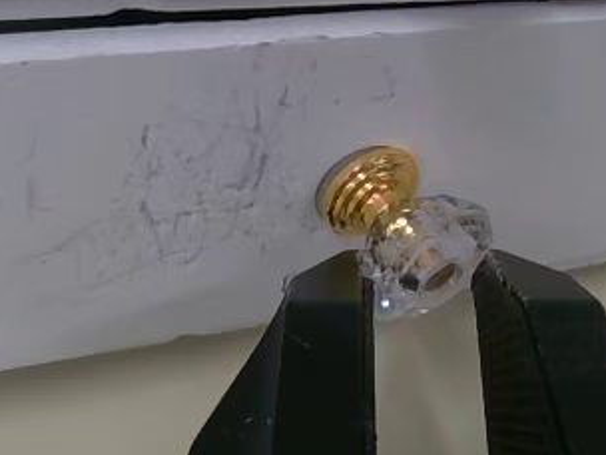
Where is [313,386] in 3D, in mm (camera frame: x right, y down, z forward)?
(1, 14, 70)

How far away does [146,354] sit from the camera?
0.124m

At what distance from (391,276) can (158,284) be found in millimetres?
31

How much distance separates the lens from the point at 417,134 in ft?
0.320

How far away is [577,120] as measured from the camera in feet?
0.342

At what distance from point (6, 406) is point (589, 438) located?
0.086 metres

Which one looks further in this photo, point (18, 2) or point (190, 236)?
point (190, 236)

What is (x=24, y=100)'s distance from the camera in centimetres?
7.9

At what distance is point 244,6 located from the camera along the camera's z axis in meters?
0.080

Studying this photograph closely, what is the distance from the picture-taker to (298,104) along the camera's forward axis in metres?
0.089

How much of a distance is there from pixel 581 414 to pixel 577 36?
50 mm

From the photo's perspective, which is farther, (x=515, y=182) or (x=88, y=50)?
(x=515, y=182)

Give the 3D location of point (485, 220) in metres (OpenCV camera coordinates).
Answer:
(0.024, -0.001, 0.103)

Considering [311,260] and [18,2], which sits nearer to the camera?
[18,2]

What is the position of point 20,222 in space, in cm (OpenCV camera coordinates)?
(-3.2, -0.1, 9.1)

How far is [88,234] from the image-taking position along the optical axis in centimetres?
9.5

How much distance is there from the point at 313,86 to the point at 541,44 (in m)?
0.028

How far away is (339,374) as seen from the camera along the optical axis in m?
0.072

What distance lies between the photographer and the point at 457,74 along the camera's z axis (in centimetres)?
9.2
